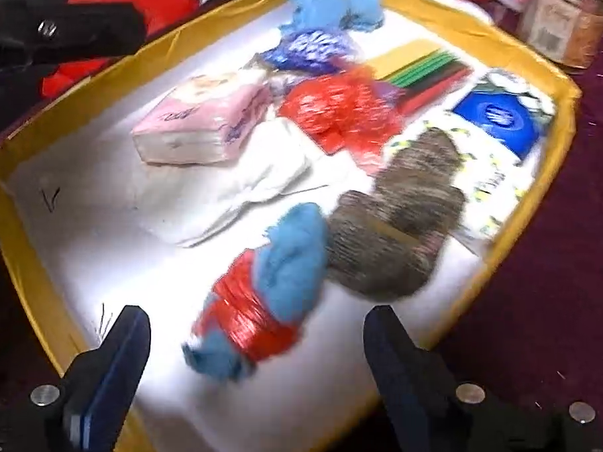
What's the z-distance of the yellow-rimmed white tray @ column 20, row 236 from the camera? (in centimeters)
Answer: 20.7cm
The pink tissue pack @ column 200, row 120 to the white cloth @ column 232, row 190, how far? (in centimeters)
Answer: 3.9cm
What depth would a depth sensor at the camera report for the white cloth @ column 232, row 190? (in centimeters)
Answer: 20.4cm
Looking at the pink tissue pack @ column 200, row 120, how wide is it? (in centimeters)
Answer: 7.6cm
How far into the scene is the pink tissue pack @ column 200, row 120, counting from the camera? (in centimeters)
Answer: 19.7cm
